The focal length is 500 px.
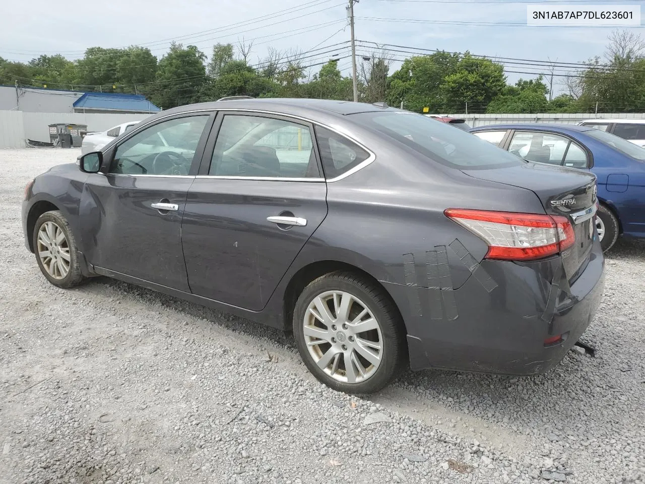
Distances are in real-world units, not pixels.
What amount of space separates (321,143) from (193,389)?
161cm

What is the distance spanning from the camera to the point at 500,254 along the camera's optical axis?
2.21m

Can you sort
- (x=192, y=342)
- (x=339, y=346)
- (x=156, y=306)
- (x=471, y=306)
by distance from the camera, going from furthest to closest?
(x=156, y=306) > (x=192, y=342) > (x=339, y=346) > (x=471, y=306)

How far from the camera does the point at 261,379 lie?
9.98 ft

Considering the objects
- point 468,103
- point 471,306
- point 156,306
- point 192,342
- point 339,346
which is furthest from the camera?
point 468,103

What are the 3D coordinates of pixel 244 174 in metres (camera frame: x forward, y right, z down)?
(3.11, -0.48, -0.42)

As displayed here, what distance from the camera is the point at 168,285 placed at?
11.5ft

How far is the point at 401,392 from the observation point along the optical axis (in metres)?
2.90

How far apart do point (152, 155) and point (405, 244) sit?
223 centimetres

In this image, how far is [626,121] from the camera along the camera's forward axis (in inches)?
379

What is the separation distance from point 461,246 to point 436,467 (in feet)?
3.35

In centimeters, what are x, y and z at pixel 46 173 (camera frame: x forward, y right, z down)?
(447, -247, -61)

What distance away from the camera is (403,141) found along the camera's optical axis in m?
2.74

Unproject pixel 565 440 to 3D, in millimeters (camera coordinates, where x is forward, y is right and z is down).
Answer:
(2461, 1198, 977)

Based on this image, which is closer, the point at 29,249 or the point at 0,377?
the point at 0,377

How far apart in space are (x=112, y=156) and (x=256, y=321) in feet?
6.07

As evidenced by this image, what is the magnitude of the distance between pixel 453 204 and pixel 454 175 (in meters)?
0.21

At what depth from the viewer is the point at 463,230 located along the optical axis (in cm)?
229

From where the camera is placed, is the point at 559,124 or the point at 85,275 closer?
the point at 85,275

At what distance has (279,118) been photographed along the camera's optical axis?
3.08m

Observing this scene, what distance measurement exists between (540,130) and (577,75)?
190ft

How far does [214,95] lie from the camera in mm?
72750

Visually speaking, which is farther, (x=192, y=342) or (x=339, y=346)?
(x=192, y=342)
